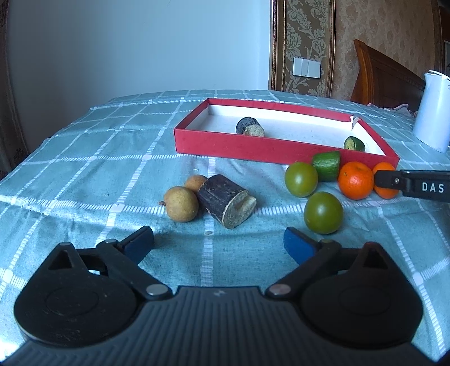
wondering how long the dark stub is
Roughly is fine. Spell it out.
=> Five centimetres
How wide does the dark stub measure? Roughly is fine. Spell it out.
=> Three centimetres
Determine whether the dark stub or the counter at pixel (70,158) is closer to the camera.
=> The dark stub
